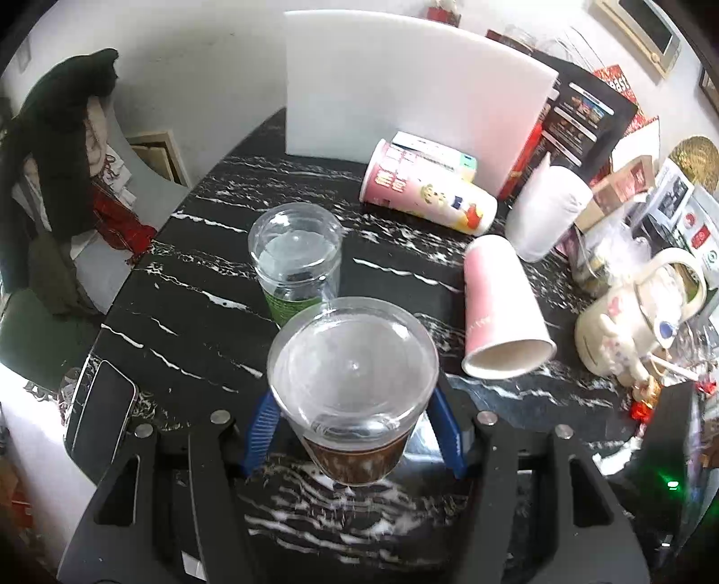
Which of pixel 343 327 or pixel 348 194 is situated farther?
pixel 348 194

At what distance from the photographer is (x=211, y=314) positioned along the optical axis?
0.276 meters

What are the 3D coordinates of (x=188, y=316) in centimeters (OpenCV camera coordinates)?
(-18.9, 3.2, 27.1)

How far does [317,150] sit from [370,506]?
0.495 m

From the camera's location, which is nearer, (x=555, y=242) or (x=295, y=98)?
(x=555, y=242)

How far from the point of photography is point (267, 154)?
1.432ft

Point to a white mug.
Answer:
[629, 324]

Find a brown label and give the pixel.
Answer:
(358, 463)

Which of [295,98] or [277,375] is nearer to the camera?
[277,375]

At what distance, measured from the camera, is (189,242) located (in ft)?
1.065

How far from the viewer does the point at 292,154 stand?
0.435 metres

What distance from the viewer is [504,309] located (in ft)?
0.717

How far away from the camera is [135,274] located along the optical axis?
0.290 metres

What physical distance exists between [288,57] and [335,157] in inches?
7.66

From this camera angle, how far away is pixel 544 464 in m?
0.056

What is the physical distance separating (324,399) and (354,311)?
0.035m

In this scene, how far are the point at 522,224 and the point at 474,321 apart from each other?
201 mm

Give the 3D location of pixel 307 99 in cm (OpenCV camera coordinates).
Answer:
(-7.4, -29.1, 35.2)

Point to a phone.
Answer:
(99, 409)

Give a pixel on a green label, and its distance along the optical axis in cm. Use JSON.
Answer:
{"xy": [287, 307], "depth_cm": 19.2}

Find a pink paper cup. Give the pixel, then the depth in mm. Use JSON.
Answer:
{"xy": [501, 315], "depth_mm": 217}

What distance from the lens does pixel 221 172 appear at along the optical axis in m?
0.406

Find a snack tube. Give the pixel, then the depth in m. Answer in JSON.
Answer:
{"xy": [427, 189], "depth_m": 0.314}
